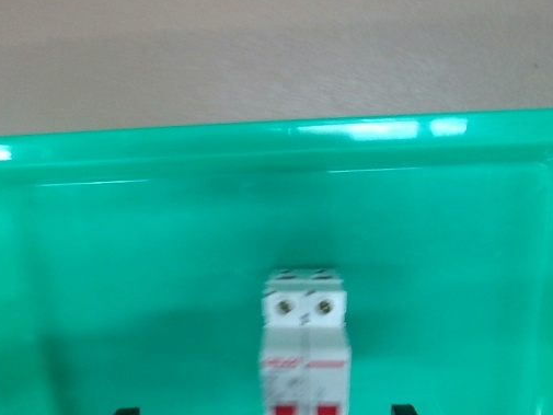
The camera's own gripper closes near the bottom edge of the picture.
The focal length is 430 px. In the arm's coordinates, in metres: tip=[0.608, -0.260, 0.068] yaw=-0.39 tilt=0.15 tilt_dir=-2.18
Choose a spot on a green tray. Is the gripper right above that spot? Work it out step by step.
Green tray: pixel (110, 256)
Going straight down, the gripper lands at: (268, 397)
Error right in the image ~ -0.089 m
Error up in the image ~ 0.043 m
Image right, in the arm's axes = (cos(yaw), sin(yaw)) = (cos(-0.39), sin(-0.39)) = (0.925, -0.380)
Image up, in the arm's axes = (-sin(yaw), cos(yaw)) = (0.380, 0.925)
Move = error right * image right + error up * image up = -0.089 * (0.925, -0.380) + 0.043 * (0.380, 0.925) = (-0.066, 0.074) m
Goal = tip + move = (0.608, -0.260) + (-0.066, 0.074) = (0.542, -0.186) m
Distance to move = sqrt((-0.066)**2 + 0.074**2) = 0.099 m
Lined up (within 0.02 m)? 0.099 >= 0.02, so no
